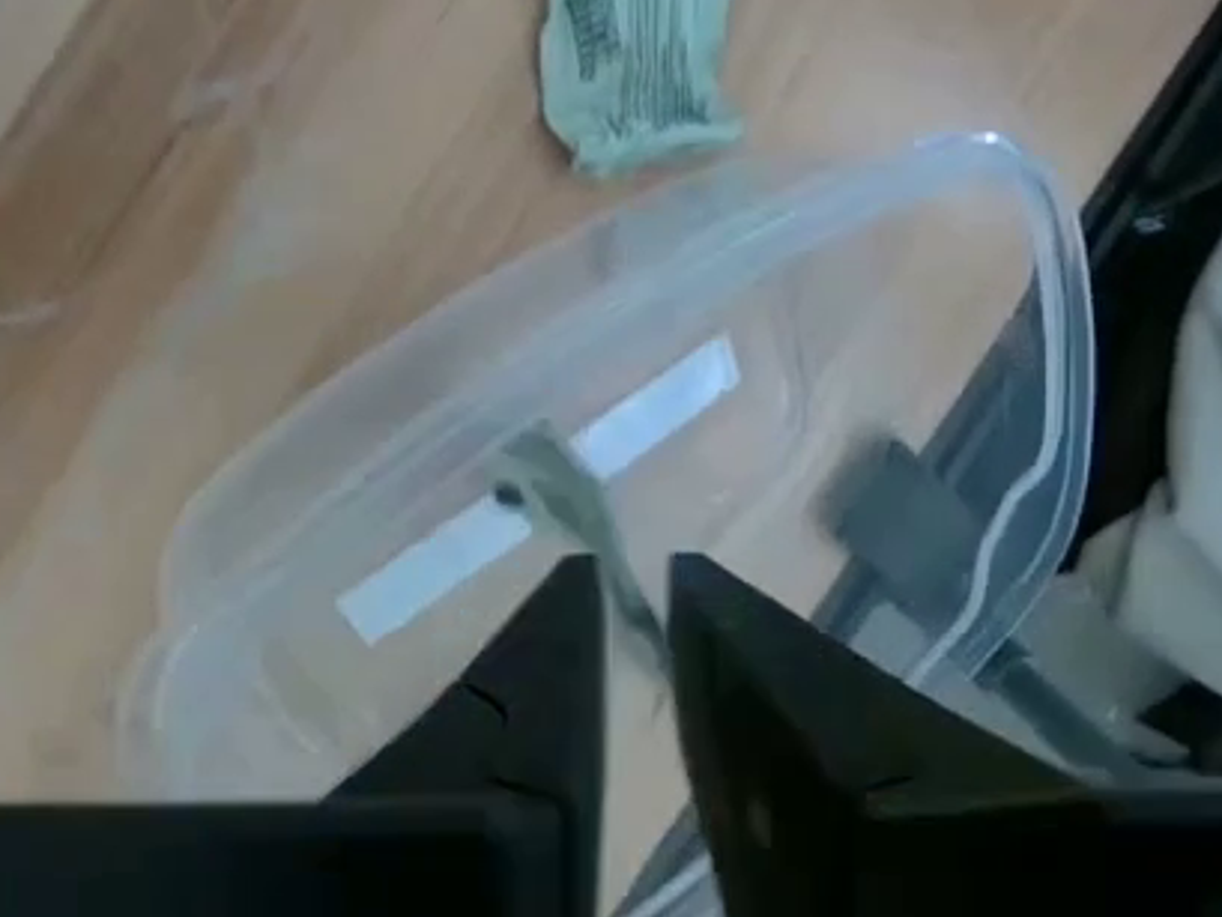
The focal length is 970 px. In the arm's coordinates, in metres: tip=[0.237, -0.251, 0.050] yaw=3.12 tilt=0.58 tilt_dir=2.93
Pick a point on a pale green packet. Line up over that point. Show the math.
Pale green packet: pixel (557, 503)
Going straight down, the gripper lands at: (436, 427)
Offset right in the picture: about 0.021 m
Offset up in the picture: about -0.020 m
Picture right, in the arm's axes = (cos(yaw), sin(yaw)) = (cos(3.12), sin(3.12)) = (-1.000, 0.022)
Picture up, in the arm's axes = (-sin(yaw), cos(yaw)) = (-0.022, -1.000)
Move = offset right * picture right + offset up * picture up = 0.021 * (-1.000, 0.022) + (-0.020) * (-0.022, -1.000) = (-0.021, 0.020) m
Target = tip + move = (0.237, -0.251) + (-0.021, 0.020) = (0.216, -0.231) m
Distance to move = sqrt((-0.021)^2 + 0.020^2) = 0.029 m
Lined up to begin with (within 0.02 m)? 0.029 >= 0.02, so no
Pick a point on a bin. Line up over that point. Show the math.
Bin: pixel (888, 258)
Going straight down, the gripper lands at: (436, 427)
Offset right in the picture: about 0.099 m
Offset up in the picture: about 0.010 m
Picture right, in the arm's axes = (cos(yaw), sin(yaw)) = (cos(3.12), sin(3.12)) = (-1.000, 0.022)
Picture up, in the arm's axes = (-sin(yaw), cos(yaw)) = (-0.022, -1.000)
Move = offset right * picture right + offset up * picture up = 0.099 * (-1.000, 0.022) + 0.010 * (-0.022, -1.000) = (-0.099, -0.008) m
Target = tip + move = (0.237, -0.251) + (-0.099, -0.008) = (0.138, -0.259) m
Distance to move = sqrt((-0.099)^2 + (-0.008)^2) = 0.099 m
Lined up to begin with (within 0.02 m)? 0.099 >= 0.02, so no
